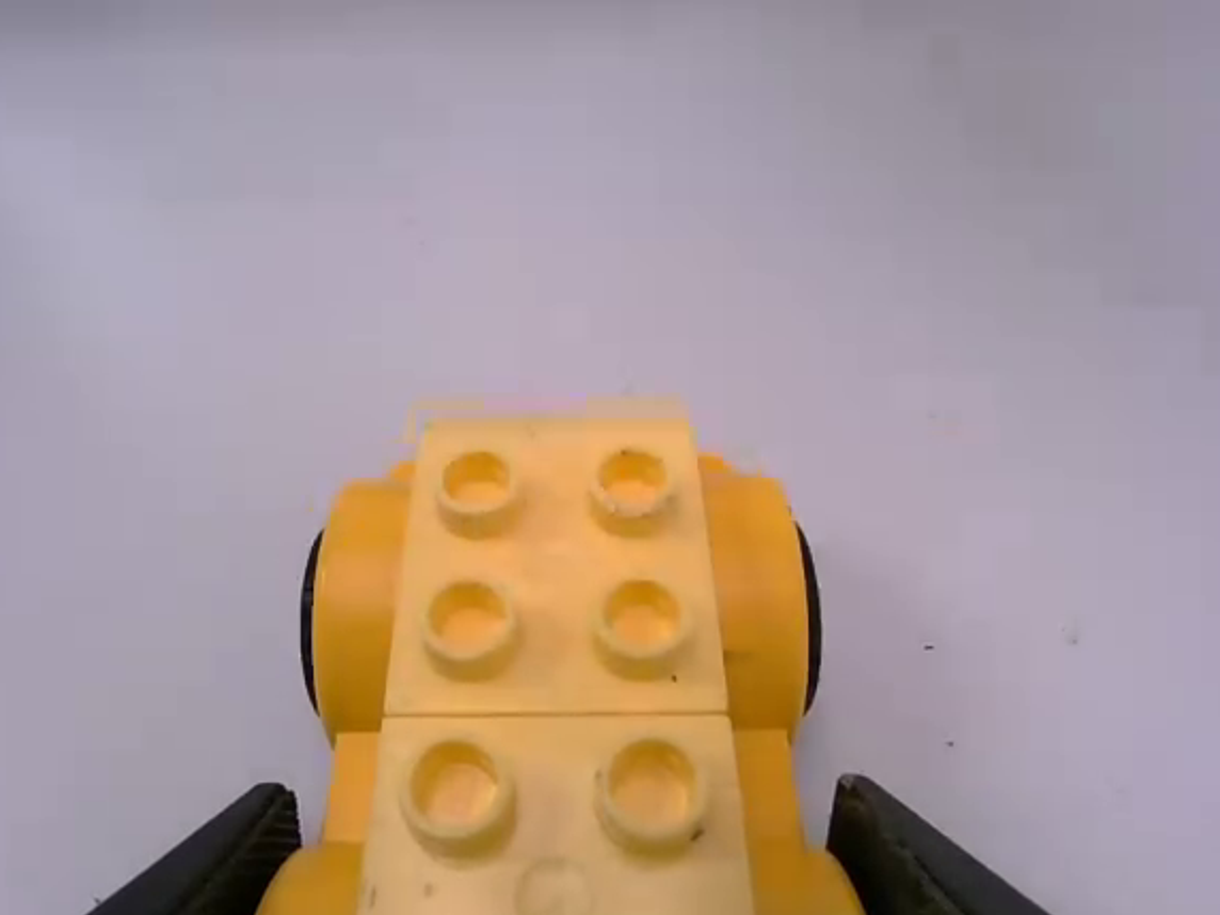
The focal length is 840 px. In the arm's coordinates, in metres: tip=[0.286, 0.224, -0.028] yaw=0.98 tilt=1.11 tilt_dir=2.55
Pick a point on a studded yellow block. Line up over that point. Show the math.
Studded yellow block: pixel (555, 862)
Going straight down, the gripper lands at: (561, 828)
Offset right in the image: about 0.000 m
Offset up in the image: about -0.009 m
Image right, in the arm's axes = (cos(yaw), sin(yaw)) = (cos(0.98), sin(0.98)) = (0.557, 0.830)
Image up, in the arm's axes = (-sin(yaw), cos(yaw)) = (-0.830, 0.557)
Move = offset right * image right + offset up * image up = 0.000 * (0.557, 0.830) + (-0.009) * (-0.830, 0.557) = (0.007, -0.005) m
New position = tip + move = (0.286, 0.224) + (0.007, -0.005) = (0.293, 0.219) m
Distance to move = sqrt(0.007^2 + (-0.005)^2) = 0.009 m
Lined up to begin with (within 0.02 m)? 0.009 < 0.02, so yes
